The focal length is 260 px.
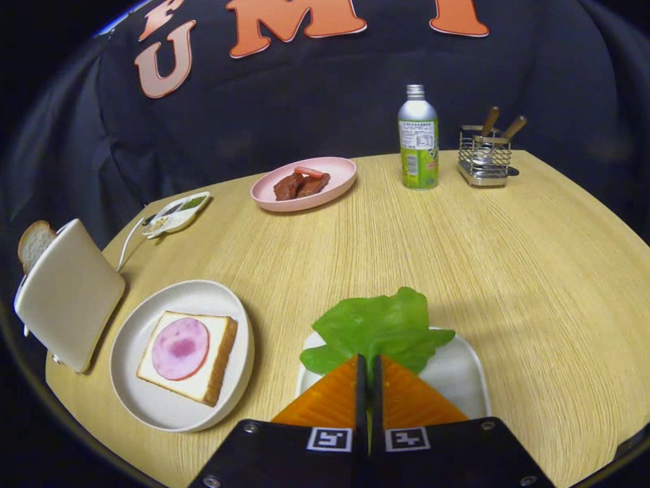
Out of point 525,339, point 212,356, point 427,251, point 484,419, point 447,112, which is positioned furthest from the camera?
point 447,112

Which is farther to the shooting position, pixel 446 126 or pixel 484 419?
pixel 446 126

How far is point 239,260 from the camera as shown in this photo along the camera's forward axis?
362 millimetres

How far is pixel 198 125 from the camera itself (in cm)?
69.6

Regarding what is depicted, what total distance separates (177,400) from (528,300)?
35.9cm

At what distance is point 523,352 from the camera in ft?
0.499

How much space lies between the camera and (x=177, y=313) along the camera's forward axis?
250 millimetres

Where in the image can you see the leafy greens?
[375, 328]

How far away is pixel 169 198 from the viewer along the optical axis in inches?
29.41

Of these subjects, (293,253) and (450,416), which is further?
(293,253)

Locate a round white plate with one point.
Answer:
[147,402]

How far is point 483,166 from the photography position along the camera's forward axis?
0.359 metres

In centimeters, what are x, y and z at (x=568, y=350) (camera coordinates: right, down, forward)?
(20.0, 10.5, 13.2)

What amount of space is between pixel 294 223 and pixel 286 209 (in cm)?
3.5

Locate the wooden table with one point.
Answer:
[533,273]

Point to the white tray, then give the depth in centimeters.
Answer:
[465, 369], 15.2 centimeters

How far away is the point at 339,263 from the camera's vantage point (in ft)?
1.017

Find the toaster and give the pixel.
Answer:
(68, 297)

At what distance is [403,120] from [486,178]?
0.173 meters

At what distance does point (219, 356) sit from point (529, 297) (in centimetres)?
29.8

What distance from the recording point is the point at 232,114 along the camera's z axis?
2.145 ft

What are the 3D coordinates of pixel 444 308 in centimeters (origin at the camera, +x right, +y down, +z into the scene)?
(10.8, 6.8, 21.8)
